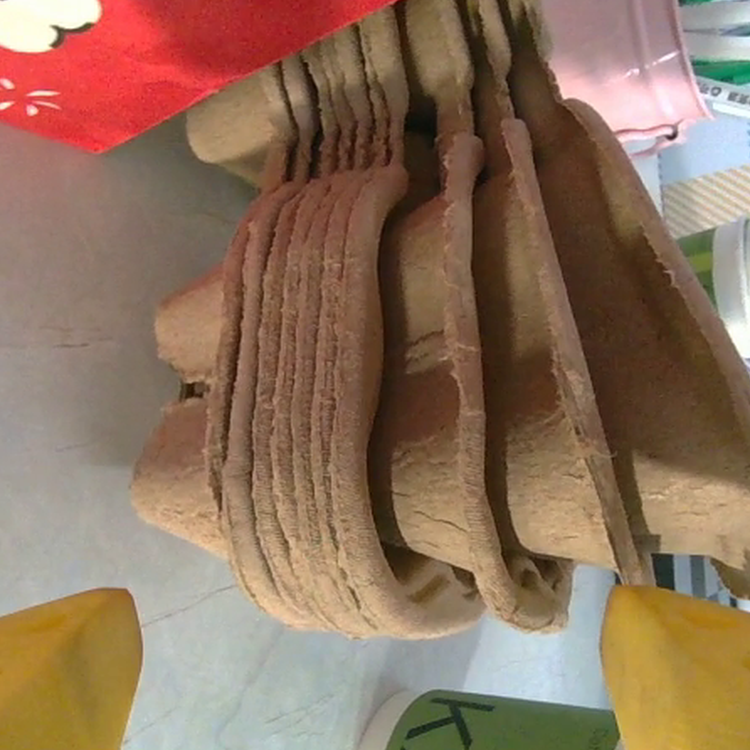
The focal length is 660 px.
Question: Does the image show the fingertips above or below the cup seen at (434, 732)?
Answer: Above

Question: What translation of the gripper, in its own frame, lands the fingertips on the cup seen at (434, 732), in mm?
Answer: Right 25 mm, down 146 mm, forward 87 mm

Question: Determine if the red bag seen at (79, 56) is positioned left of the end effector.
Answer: Yep

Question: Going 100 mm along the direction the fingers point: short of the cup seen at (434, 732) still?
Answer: Nope

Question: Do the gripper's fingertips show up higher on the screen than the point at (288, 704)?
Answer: Yep

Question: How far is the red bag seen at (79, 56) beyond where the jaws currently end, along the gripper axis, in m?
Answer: 0.087 m

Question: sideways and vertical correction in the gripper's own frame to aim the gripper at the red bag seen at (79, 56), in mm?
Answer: Left 61 mm, up 72 mm

